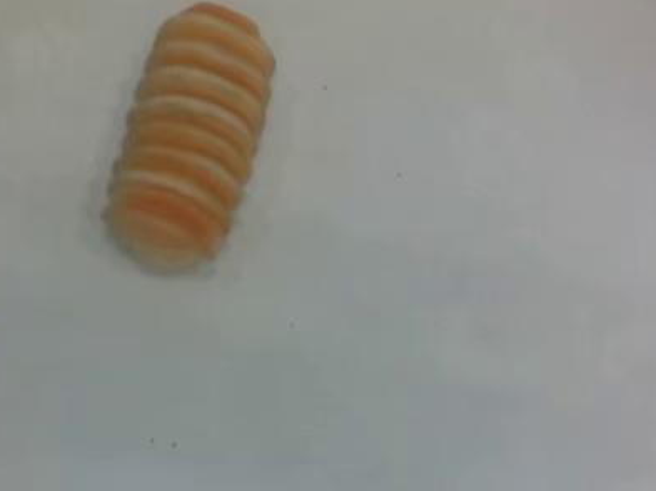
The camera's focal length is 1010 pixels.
width of the bread at x=191, y=137 (millimetres) = 62
distance from camera to the bread at x=191, y=137 (millimetres) = 466
the bread at x=191, y=137 major axis length (millimetres) = 139
